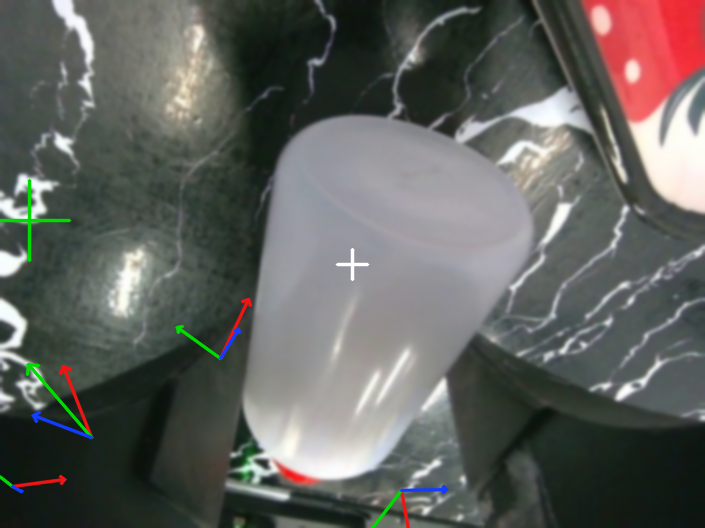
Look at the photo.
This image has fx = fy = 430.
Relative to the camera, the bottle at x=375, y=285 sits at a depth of 8 centimeters.
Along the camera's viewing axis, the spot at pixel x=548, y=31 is 9 centimeters out.
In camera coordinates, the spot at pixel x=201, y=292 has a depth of 16 centimeters.
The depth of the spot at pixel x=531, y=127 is 12 centimeters.
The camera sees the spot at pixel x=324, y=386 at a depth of 10 centimeters.
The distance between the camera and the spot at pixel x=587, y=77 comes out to 10 centimeters.
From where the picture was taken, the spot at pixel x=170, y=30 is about 10 centimeters away.
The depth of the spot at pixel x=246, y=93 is 11 centimeters.
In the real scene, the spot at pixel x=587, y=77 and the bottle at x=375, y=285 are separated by 7 centimeters, point to point.
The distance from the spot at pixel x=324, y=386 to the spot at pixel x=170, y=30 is 9 centimeters.
